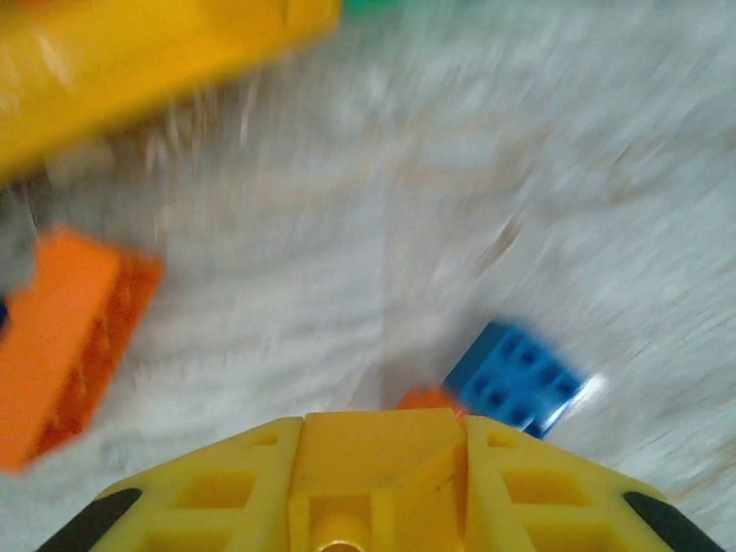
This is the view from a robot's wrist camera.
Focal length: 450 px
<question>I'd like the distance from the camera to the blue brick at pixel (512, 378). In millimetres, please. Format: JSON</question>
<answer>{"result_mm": 141}</answer>
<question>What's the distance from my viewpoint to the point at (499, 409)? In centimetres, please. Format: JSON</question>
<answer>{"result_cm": 14.0}</answer>
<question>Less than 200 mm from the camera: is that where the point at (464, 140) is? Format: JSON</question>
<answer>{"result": true}</answer>
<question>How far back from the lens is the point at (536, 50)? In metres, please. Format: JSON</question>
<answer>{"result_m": 0.164}</answer>
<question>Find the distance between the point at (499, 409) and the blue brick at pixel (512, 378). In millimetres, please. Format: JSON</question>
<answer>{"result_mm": 10}</answer>
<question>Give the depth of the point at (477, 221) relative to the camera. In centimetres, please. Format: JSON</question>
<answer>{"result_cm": 16.2}</answer>
